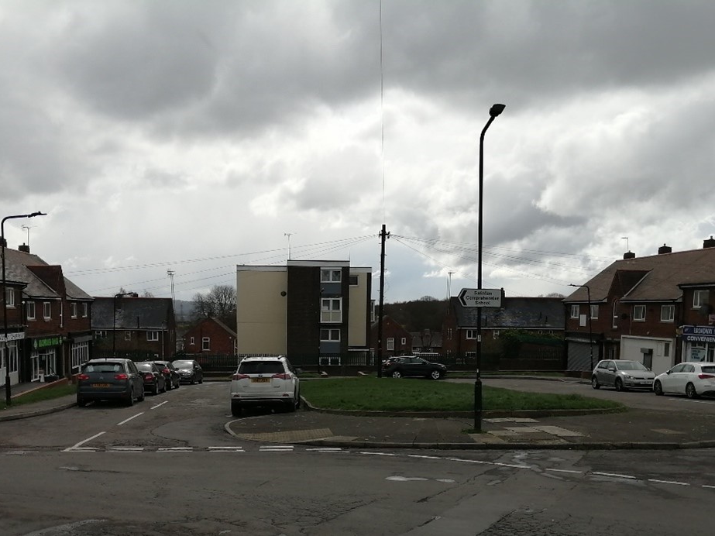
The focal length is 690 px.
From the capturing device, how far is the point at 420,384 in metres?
29.7

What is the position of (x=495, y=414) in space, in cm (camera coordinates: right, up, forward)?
(345, -369, 1761)

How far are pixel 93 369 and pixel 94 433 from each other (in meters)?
7.24

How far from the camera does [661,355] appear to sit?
46084 mm

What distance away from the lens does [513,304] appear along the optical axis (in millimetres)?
81157

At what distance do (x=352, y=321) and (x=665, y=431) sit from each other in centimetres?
4899

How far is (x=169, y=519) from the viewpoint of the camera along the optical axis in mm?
7857

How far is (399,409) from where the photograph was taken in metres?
18.2

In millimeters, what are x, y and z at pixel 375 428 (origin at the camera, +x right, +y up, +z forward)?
(393, -3683, 15789)

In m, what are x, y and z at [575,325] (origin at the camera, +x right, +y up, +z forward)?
(18.29, -4.88, 59.46)

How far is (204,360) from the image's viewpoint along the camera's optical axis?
5776 cm

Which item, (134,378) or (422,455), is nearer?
(422,455)

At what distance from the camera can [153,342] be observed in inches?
2962

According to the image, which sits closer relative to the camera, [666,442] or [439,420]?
[666,442]

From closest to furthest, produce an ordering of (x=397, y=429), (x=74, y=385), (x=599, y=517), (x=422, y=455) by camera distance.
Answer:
(x=599, y=517) → (x=422, y=455) → (x=397, y=429) → (x=74, y=385)

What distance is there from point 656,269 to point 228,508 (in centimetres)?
4964

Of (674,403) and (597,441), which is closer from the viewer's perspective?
(597,441)

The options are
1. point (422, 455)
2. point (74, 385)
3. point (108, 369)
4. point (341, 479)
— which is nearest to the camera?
point (341, 479)

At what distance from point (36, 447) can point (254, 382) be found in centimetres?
652

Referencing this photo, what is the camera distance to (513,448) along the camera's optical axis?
1332 cm

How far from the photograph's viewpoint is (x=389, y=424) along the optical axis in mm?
16394

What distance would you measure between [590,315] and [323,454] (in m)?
47.4

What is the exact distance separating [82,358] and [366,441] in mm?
45370
